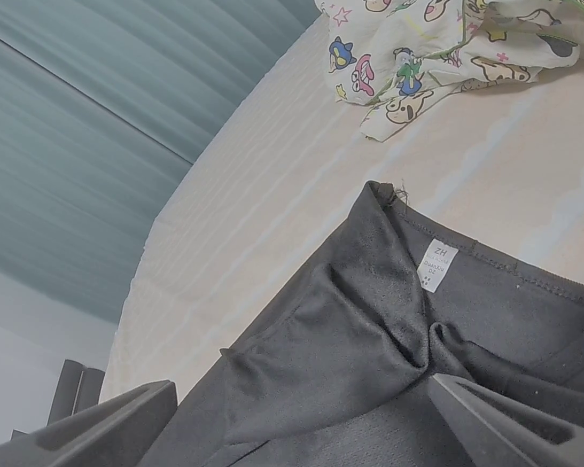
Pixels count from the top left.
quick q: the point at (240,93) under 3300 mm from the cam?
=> Yep.
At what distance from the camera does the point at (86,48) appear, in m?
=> Approximately 1.078 m.
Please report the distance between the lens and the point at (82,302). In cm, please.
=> Approximately 193.3 cm.
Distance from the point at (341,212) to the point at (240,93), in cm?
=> Approximately 141.2 cm.
